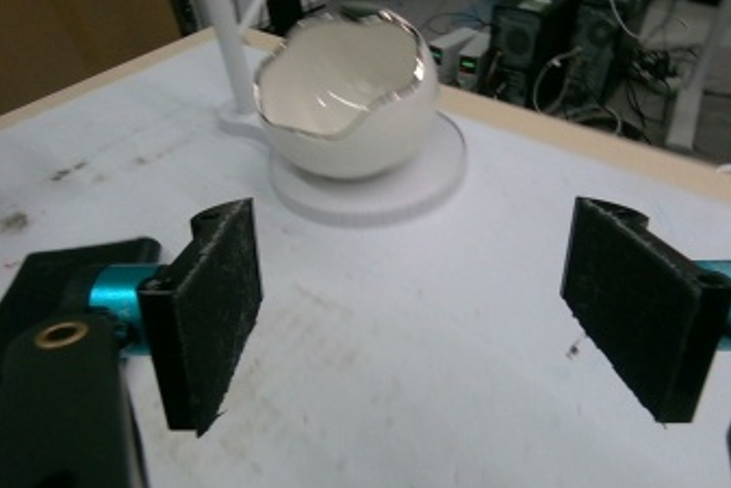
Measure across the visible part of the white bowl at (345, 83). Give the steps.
Real size ≈ 12.9 cm
Edge pixels: (258, 112), (437, 82)
Size in the image = √((437 − 258)² + (112 − 82)²) = 181 px
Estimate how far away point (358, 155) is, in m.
0.324
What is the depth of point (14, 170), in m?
0.440
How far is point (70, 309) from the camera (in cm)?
7.9
